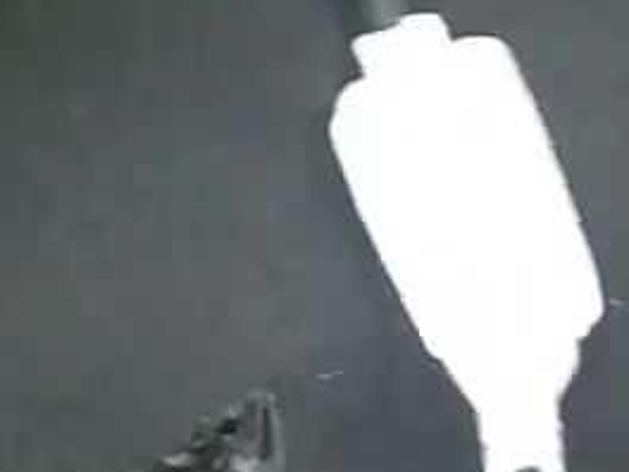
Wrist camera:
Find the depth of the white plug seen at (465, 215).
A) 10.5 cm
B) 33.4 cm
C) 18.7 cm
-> C
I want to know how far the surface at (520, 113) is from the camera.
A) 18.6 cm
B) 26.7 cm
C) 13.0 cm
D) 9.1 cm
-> A
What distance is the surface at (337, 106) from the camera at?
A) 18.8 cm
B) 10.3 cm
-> A
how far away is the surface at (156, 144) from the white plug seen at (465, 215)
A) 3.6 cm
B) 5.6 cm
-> B
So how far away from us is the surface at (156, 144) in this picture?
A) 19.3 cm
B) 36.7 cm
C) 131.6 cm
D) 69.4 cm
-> A
